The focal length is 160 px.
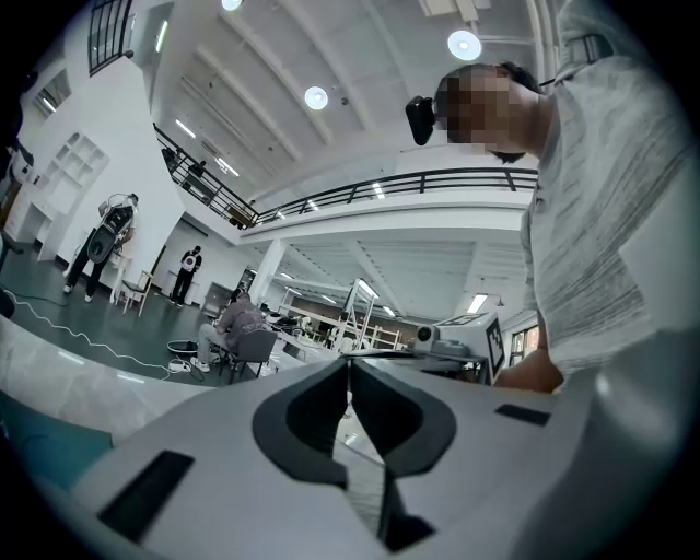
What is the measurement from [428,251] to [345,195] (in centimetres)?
192.4

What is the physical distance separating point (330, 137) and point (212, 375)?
255.23 inches

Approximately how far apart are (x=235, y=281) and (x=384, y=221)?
5.781 meters

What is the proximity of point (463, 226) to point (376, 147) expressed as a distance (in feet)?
11.251

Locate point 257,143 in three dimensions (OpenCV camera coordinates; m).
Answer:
(-3.409, -4.991, 4.676)

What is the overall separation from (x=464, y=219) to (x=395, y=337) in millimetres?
5606

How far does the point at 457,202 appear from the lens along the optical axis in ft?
5.016

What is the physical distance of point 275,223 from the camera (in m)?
3.350

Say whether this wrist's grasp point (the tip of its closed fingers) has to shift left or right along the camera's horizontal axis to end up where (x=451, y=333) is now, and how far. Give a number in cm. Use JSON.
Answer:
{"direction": "right", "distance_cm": 10.4}

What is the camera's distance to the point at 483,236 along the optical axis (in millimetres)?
1474

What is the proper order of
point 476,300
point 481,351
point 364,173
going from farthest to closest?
point 364,173 > point 476,300 > point 481,351

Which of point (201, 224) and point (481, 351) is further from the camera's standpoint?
point (201, 224)

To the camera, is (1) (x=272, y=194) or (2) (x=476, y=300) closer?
(2) (x=476, y=300)

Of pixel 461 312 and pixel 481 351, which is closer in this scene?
pixel 481 351

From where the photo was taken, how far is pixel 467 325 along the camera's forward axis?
147 mm

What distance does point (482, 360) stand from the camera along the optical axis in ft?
0.397

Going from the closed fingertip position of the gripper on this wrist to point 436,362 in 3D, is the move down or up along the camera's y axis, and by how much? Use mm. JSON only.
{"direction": "down", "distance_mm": 36}

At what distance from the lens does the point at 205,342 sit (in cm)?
150.3

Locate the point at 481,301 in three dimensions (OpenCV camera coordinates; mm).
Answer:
(2506, 458, 2600)

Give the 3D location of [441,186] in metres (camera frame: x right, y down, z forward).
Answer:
(1.374, -1.352, 2.083)

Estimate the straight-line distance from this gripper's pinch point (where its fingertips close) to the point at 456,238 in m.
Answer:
2.062

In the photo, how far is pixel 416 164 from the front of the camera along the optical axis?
2.710 m

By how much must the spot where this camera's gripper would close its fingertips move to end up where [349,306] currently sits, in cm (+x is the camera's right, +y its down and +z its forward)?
(-0.2, 29.0, 176.7)

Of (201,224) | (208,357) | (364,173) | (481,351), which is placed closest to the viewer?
(481,351)

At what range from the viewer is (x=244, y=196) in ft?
21.713

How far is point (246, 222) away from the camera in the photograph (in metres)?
4.811

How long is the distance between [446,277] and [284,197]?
760.9 cm
